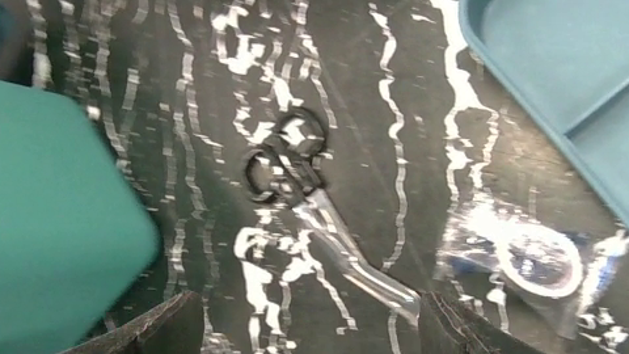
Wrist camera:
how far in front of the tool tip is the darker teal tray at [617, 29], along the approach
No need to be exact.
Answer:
12 cm
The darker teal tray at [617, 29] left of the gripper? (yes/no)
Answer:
no
